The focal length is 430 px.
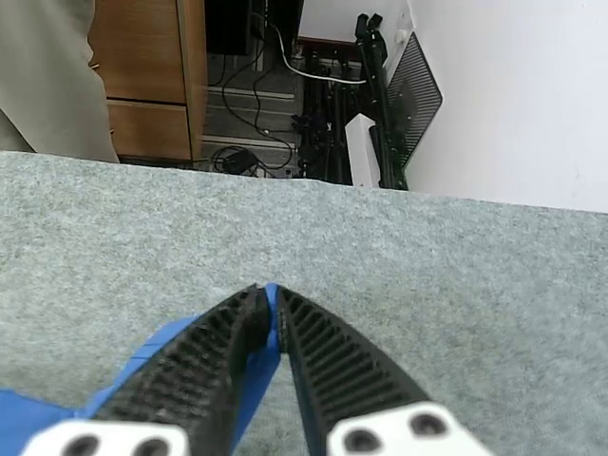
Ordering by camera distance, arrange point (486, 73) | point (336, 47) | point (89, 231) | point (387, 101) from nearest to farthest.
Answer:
point (89, 231) < point (486, 73) < point (387, 101) < point (336, 47)

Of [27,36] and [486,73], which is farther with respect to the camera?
[486,73]

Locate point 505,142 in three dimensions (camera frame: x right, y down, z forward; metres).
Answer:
(0.288, -0.111, 0.602)

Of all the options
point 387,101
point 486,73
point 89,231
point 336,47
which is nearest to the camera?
point 89,231

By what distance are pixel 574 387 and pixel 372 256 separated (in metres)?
0.154

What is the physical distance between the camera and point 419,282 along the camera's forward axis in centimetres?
31.2

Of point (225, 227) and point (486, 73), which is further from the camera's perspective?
point (486, 73)

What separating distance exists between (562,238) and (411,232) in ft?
0.389

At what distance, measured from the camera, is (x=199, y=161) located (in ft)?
3.530

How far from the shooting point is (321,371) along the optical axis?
0.095 metres

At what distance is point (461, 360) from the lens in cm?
28.7

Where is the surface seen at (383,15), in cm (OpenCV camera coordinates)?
(21.4, -51.9, 109.2)

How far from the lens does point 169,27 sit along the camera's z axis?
77.9 centimetres

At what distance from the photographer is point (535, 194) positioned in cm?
54.3

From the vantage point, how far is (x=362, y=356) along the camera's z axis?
98mm

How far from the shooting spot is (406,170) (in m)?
0.912

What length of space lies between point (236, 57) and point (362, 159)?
0.576m

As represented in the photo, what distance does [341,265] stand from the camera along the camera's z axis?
1.030 ft

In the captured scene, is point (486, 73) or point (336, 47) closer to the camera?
point (486, 73)

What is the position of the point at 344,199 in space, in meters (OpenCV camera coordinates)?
(0.036, -0.018, 0.340)

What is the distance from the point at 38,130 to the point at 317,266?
1.569 feet

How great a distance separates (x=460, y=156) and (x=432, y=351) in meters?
0.492
